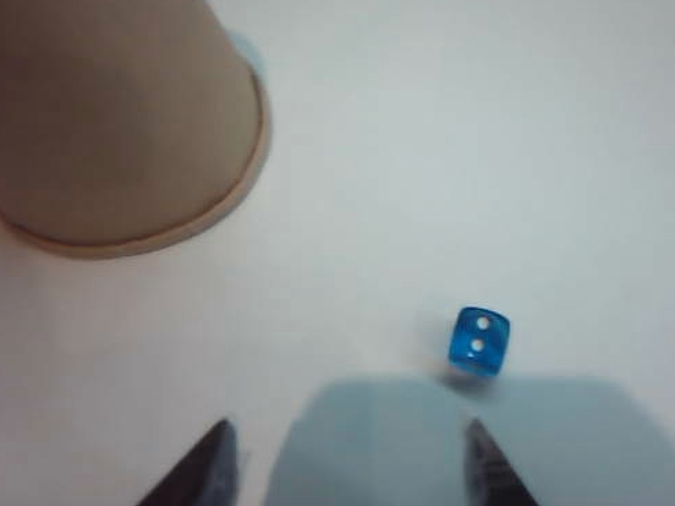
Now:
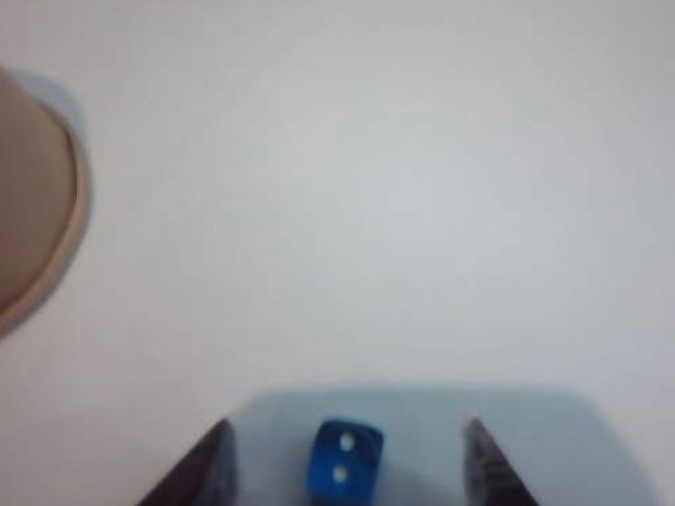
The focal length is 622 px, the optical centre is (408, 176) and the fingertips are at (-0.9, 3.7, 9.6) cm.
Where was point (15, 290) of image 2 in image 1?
[218, 194]
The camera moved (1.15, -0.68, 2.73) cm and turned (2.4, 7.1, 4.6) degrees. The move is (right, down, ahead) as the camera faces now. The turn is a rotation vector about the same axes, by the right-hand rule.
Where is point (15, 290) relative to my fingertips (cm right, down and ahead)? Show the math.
In image 1: (218, 194)
Lens distortion: small
With the camera's turn undone = (218, 194) rotated by (-2.4, -7.1, -4.6) degrees = (133, 241)
Parallax in x = 133 - 15 = 118 px
Pixels from centre = 133 - 408 = -275 px
Depth = (focal length * move right - pixels from centre * move ahead) / parallax = (622 * 1.15 - (-275) * 2.73) / 118 = (715.3 - (-750.75)) / 118 = 1466.05 / 118 = 12.4 cm
Right of the camera = (x - centre x) * depth / focal length = (15 - 408) * 12.4 / 622 = -7.8 cm
Down from the camera = (y - centre y) * depth / focal length = (290 - 176) * 12.4 / 622 = 2.3 cm
From the fingertips = (right, down, depth) - fingertips = (-7.8, 2.3, 12.4) - (-0.9, 3.7, 9.6) = (-6.9, -1.4, 2.8) cm
Between the fingers? no
